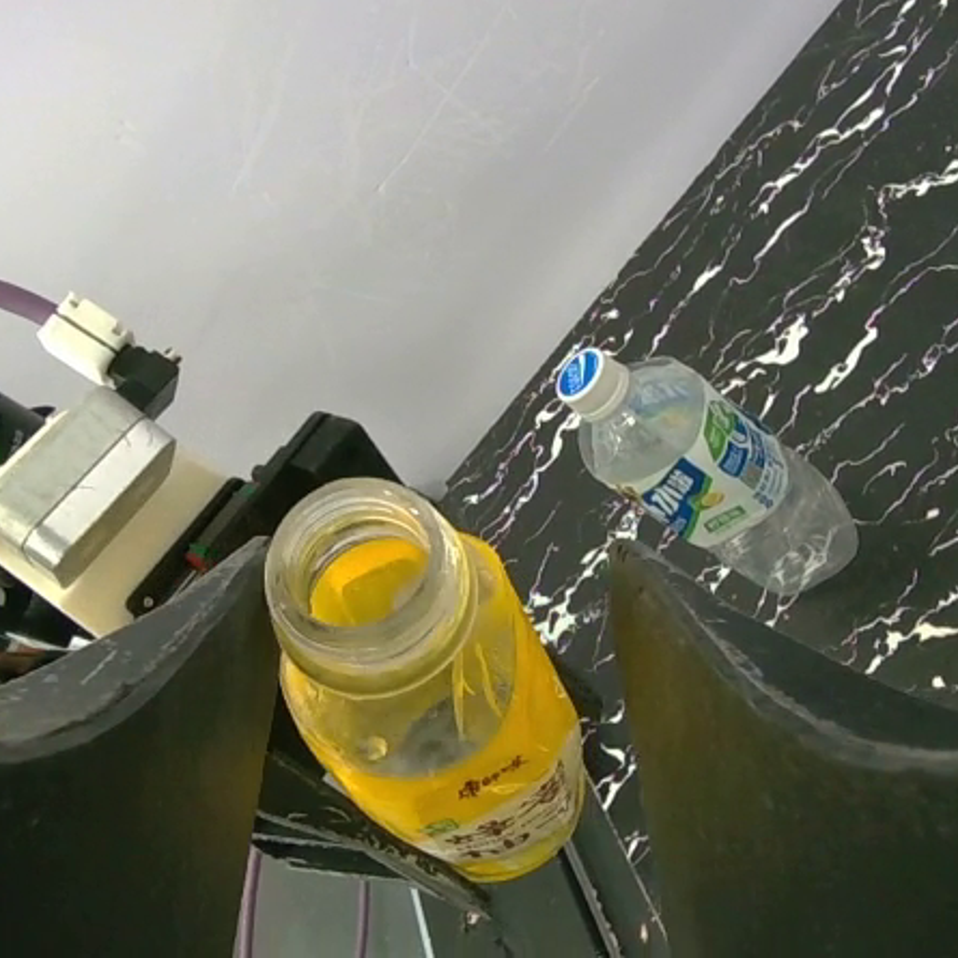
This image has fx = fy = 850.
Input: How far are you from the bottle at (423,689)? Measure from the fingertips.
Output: 2.3 centimetres
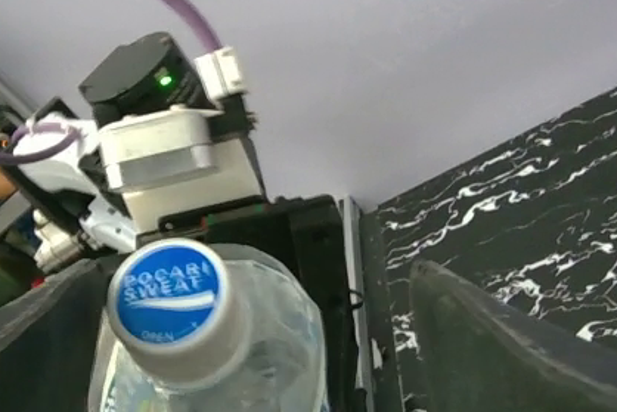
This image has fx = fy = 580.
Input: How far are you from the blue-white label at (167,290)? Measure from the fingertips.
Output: 2.7 centimetres
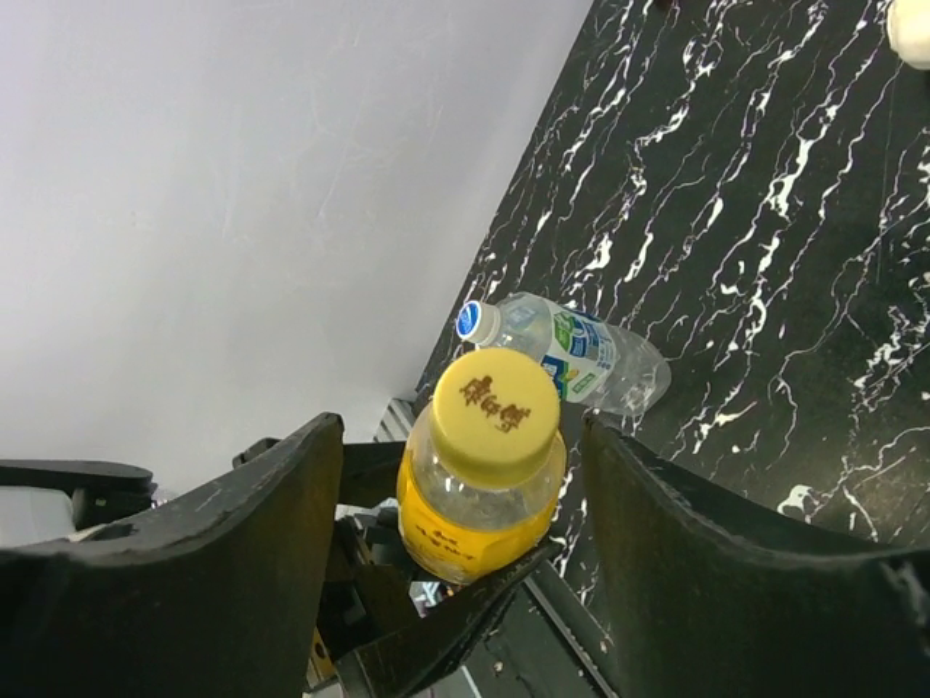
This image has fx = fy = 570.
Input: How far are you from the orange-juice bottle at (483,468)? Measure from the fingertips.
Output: 1.9 centimetres
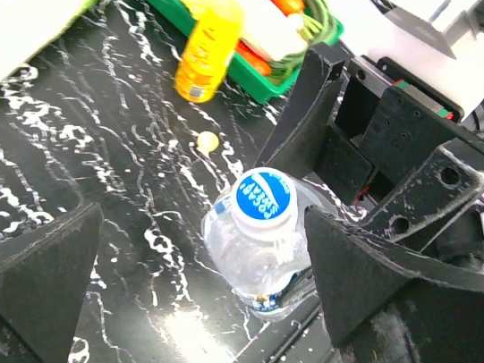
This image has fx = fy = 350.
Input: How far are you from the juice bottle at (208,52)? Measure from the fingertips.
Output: 36.6 centimetres
